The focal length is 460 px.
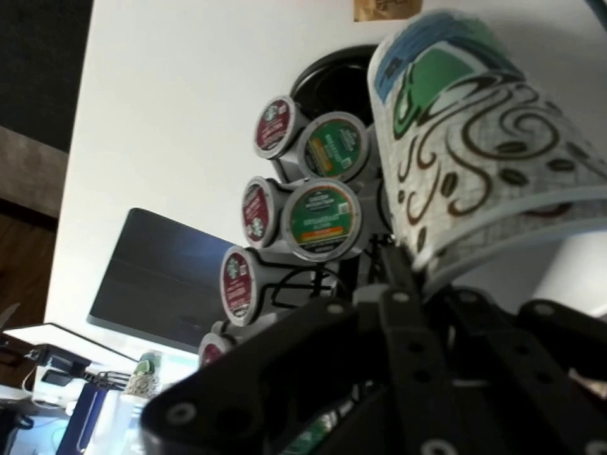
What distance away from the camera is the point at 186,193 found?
0.584 meters

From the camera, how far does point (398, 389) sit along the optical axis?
84mm

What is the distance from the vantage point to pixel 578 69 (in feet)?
1.167

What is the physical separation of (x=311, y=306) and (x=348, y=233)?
0.146 m

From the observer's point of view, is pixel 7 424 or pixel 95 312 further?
pixel 7 424

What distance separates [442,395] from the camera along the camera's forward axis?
82 millimetres

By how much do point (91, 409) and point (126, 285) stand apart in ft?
2.750

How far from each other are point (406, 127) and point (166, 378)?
3.818 ft

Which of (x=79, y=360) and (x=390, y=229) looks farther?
(x=79, y=360)

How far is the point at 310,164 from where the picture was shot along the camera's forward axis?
31.0 cm

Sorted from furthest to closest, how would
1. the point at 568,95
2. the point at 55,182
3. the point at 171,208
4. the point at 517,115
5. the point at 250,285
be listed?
the point at 55,182
the point at 171,208
the point at 568,95
the point at 250,285
the point at 517,115

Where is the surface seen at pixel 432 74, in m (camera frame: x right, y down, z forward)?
(0.049, -0.058, 0.175)

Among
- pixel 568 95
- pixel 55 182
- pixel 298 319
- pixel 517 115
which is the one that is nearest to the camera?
pixel 298 319

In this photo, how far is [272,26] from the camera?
1.209ft

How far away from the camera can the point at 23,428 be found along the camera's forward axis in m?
2.406

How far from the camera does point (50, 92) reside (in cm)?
172.7

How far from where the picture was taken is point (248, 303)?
0.279 meters

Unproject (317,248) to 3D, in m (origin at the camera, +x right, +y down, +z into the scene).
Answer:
(0.008, 0.012, 0.270)

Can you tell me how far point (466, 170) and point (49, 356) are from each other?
138.4 centimetres

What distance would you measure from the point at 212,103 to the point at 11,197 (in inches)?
93.71

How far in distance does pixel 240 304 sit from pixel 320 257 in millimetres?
60

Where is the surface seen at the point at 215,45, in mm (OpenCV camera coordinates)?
(-73, -153, 392)

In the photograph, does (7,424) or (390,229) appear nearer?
(390,229)
